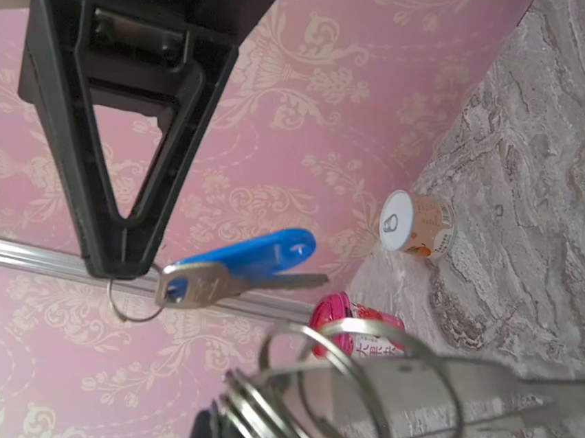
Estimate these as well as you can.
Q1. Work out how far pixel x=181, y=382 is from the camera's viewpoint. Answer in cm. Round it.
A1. 82 cm

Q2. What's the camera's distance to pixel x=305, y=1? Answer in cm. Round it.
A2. 59 cm

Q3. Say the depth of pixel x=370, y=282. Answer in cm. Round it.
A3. 79 cm

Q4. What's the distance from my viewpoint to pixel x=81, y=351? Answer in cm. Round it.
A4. 78 cm

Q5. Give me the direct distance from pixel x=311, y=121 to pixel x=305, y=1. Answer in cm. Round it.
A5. 17 cm

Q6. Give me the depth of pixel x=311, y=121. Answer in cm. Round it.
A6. 71 cm

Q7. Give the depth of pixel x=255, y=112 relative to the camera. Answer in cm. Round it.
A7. 69 cm

